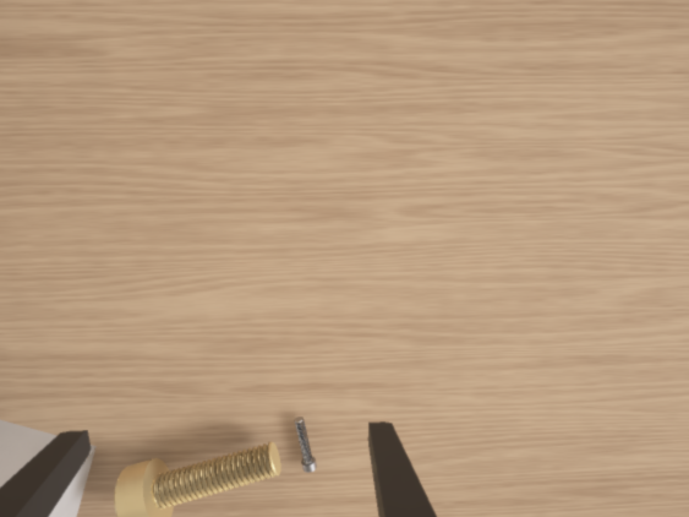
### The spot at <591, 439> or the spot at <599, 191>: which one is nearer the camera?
The spot at <599, 191>.

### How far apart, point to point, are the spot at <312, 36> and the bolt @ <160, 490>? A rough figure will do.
Around 266 millimeters.

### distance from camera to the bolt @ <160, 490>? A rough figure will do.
Around 276 millimeters.

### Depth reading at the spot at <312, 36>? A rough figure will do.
Around 243 millimeters.

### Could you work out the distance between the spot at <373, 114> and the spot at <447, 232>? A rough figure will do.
Around 77 millimeters.

